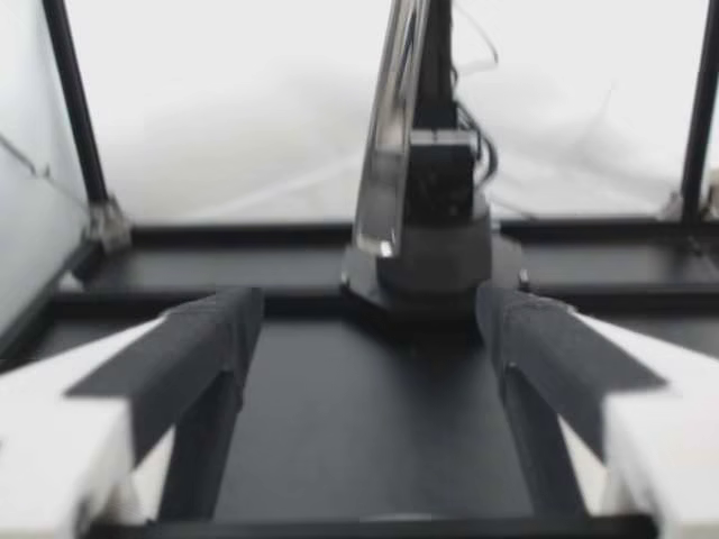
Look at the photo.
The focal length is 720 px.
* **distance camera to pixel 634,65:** 87 centimetres
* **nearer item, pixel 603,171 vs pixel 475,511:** pixel 475,511
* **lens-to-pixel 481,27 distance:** 88 centimetres
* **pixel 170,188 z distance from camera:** 98 centimetres
